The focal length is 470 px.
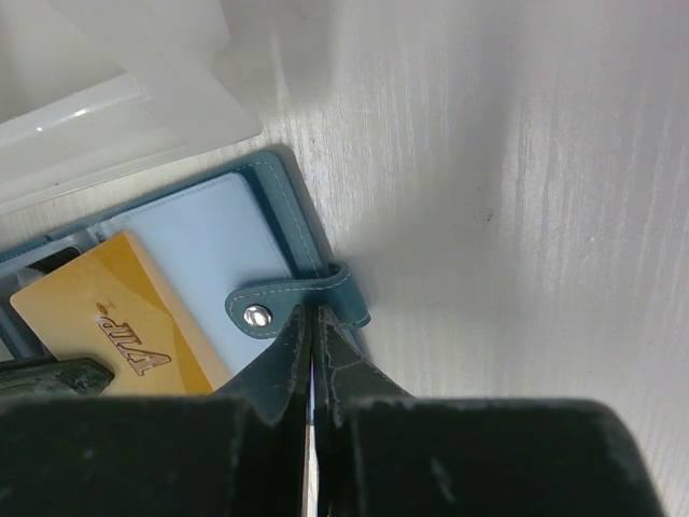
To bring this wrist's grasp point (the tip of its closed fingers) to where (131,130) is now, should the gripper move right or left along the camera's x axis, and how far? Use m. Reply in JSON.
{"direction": "left", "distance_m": 0.039}

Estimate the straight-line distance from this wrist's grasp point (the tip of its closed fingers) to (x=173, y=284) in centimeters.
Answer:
5.2

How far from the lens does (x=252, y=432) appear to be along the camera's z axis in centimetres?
3.9

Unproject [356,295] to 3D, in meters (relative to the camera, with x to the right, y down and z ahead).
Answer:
(0.004, 0.012, 0.153)

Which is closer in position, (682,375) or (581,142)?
(581,142)

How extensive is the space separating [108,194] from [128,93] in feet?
0.245

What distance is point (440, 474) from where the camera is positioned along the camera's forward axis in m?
0.031

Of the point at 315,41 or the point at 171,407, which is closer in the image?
the point at 171,407

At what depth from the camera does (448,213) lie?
0.459ft

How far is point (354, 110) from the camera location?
0.438ft

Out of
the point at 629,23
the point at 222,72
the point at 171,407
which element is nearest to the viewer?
the point at 171,407

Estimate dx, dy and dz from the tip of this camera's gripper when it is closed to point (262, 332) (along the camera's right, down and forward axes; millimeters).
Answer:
(-18, 8, 11)

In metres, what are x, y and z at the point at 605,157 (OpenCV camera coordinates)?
(0.068, -0.026, 0.126)

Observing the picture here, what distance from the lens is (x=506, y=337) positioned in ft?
0.501

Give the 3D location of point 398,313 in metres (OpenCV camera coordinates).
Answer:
(0.018, 0.019, 0.157)

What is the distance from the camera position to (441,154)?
0.134 metres

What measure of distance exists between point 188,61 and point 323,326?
6.8 cm

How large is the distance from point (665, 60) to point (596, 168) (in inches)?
1.10

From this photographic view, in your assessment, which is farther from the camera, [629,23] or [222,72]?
[222,72]

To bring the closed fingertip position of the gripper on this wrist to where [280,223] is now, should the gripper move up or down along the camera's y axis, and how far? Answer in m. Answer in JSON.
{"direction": "up", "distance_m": 0.028}

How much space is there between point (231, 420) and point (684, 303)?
147 mm

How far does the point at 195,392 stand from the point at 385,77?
131 mm

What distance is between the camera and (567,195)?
132 millimetres

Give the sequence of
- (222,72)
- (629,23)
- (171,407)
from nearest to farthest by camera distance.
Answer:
(171,407) < (629,23) < (222,72)

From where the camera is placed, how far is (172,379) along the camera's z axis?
17.3 centimetres

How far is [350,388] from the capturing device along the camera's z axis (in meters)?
0.081

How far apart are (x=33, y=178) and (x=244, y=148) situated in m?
0.059
